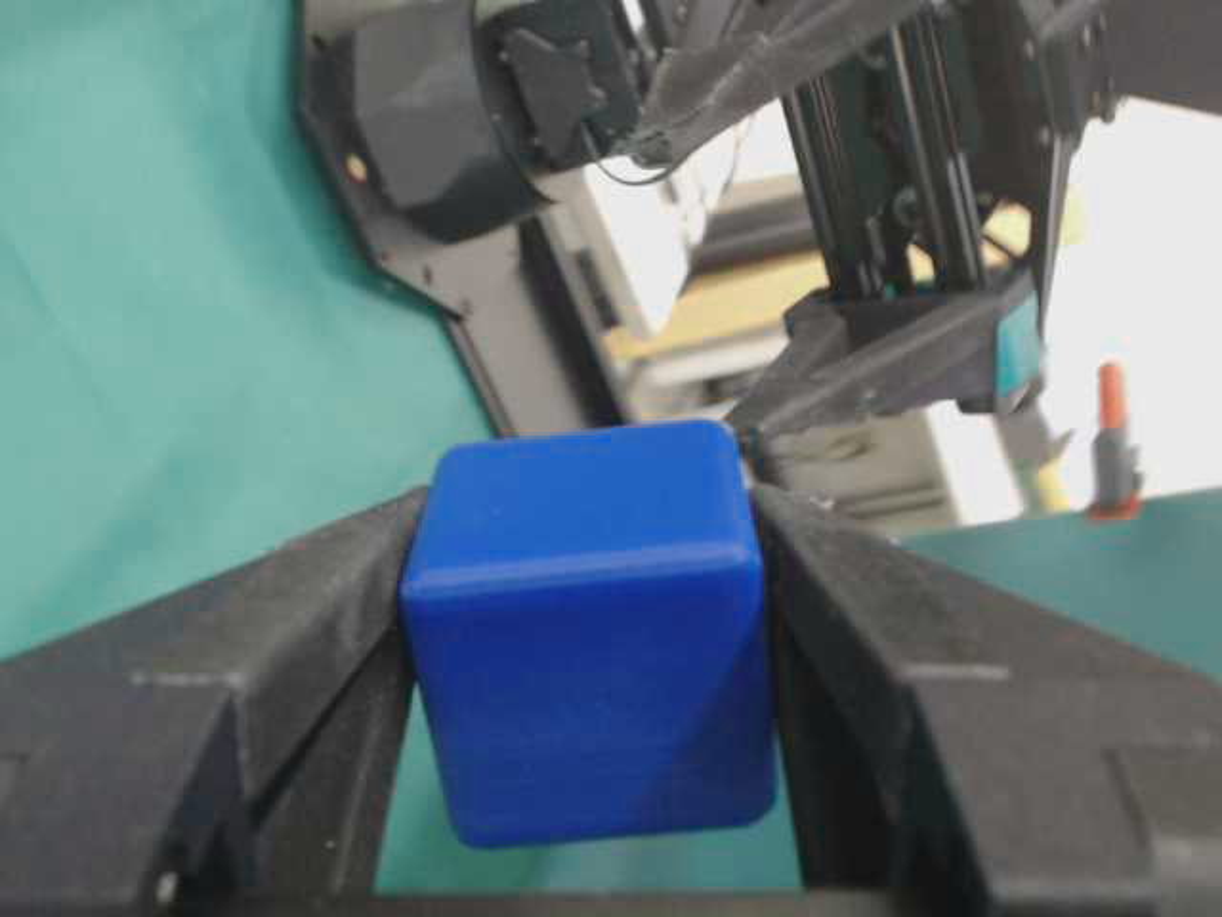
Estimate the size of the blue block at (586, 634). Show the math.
Physical size ≈ 4.8 cm
Endpoints: (568, 435), (605, 835)
Size in the image = √((605 - 568)² + (835 - 435)²) = 402 px
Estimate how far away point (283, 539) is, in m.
0.535
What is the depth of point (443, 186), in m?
0.613
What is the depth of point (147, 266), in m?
0.487
